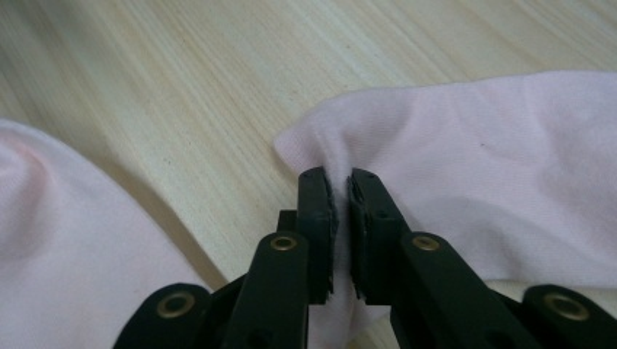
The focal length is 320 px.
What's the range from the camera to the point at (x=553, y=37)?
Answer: 13.0 centimetres.
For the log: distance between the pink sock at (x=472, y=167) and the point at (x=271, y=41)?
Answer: 9.2 centimetres.
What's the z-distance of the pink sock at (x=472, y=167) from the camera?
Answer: 9.6 centimetres.
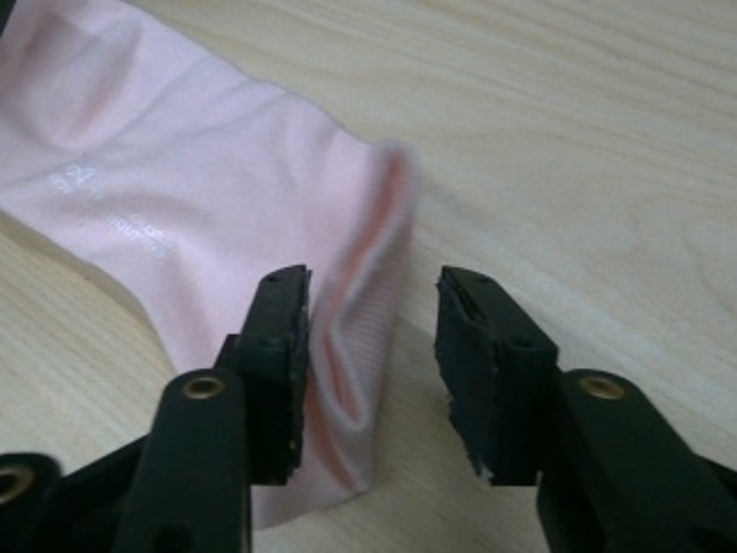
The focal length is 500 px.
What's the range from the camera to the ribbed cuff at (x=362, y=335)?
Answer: 10.0 centimetres.
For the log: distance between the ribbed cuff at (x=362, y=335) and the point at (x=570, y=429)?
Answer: 4.5 centimetres.
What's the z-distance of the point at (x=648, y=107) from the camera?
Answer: 14.1 centimetres.
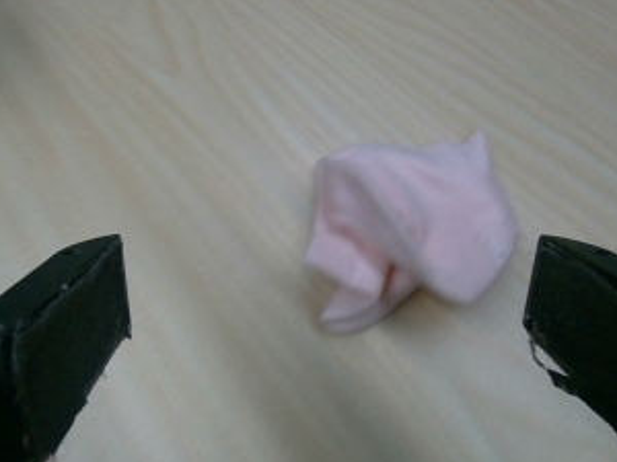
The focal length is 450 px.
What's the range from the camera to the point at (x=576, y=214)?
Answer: 19.8 centimetres.
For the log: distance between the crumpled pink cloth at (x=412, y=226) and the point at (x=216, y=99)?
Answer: 12.3 centimetres.
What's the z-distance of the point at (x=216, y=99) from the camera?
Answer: 22.6 centimetres.
